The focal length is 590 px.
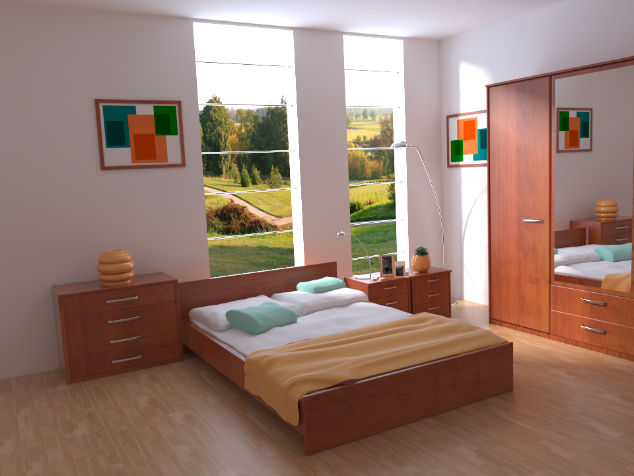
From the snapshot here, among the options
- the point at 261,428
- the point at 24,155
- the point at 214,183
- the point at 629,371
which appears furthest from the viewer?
the point at 214,183

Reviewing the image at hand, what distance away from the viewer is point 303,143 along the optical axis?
17.0 feet

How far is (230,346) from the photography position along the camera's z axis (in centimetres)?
371

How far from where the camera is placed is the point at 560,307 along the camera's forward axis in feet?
14.4

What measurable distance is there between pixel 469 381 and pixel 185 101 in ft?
9.80

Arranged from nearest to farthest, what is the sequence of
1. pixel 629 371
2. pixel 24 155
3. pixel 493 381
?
pixel 493 381
pixel 629 371
pixel 24 155

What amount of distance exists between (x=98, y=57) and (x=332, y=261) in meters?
2.59

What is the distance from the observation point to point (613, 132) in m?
3.88

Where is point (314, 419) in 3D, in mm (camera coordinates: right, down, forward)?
(-11, 877, 2828)

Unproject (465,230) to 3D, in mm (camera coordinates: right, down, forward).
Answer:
(1474, -75, 5803)

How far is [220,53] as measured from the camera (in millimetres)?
6895

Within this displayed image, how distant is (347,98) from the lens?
24.5 feet

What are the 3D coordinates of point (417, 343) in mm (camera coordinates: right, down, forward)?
(597, 625, 3470)

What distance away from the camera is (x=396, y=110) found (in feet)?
19.1

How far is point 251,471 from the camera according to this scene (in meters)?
2.71

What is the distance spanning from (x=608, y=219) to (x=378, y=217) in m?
3.91

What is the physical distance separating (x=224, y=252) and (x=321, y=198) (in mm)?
2202

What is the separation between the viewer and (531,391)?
11.5ft

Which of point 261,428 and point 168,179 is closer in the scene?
point 261,428

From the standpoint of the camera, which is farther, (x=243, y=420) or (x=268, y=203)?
(x=268, y=203)

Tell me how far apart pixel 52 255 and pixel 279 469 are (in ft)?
8.21

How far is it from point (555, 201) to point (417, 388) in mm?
2008

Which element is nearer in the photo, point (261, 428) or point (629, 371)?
point (261, 428)
